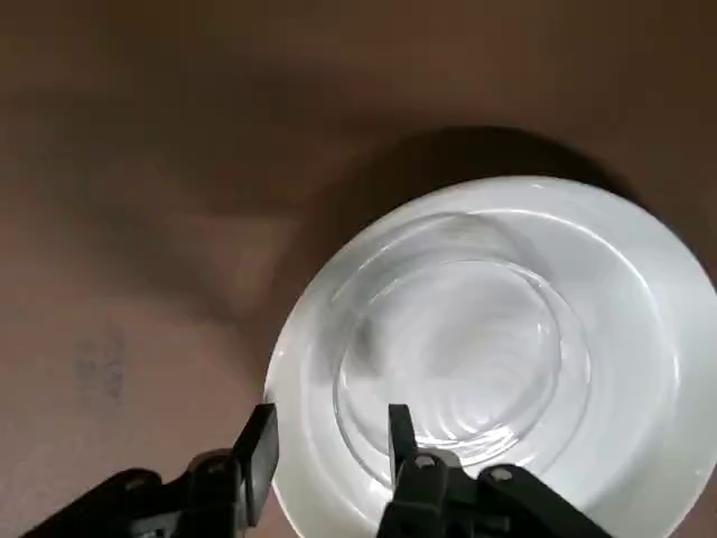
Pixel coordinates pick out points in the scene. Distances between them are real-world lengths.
Q1. How long would a straight line from the spot at <165, 174> to the spot at <47, 490> be? Roughly is fine. Tell me briefly.
A1. Estimated: 14 centimeters.

Q2. How long would a straight line from the spot at <622, 223> to the spot at <346, 510> be? Roughly is fine. Tell me briefly.
A2. Estimated: 16 centimeters.

Q3. How long would a straight line from the spot at <562, 224> to the spot at <201, 136> be? Roughly is fine. Tell me briefly.
A3. Estimated: 14 centimeters.

